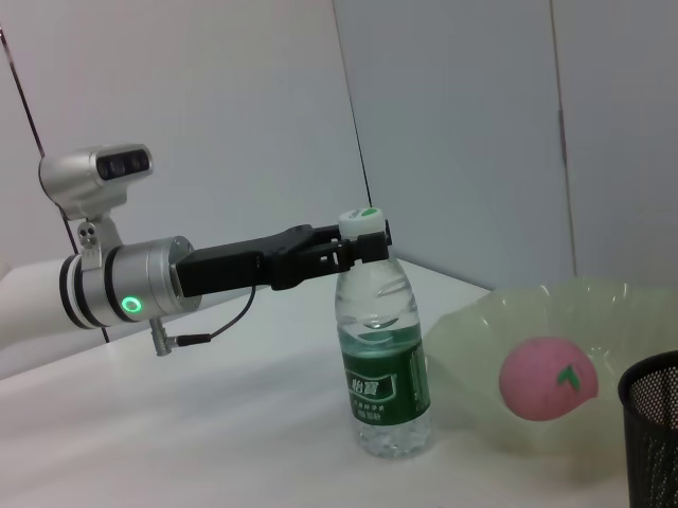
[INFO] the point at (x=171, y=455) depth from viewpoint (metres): 0.530
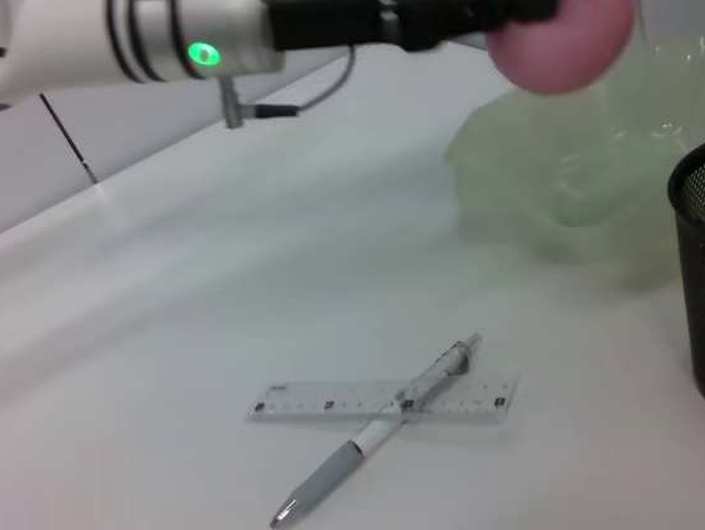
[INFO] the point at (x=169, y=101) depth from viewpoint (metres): 0.828
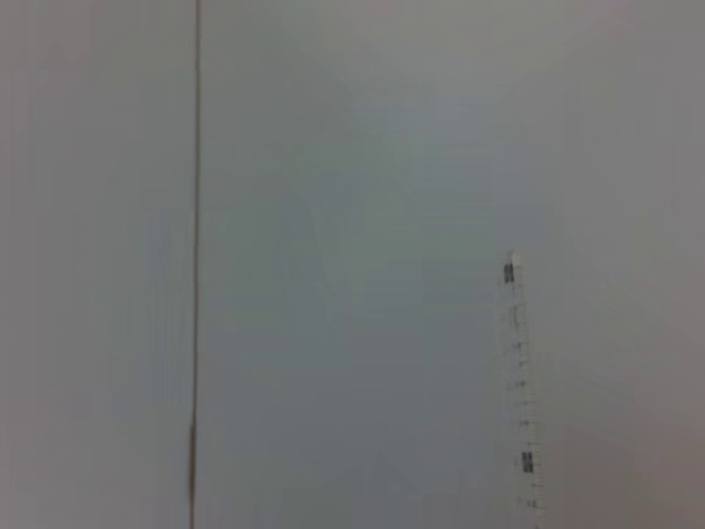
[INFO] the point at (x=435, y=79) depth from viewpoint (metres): 0.394
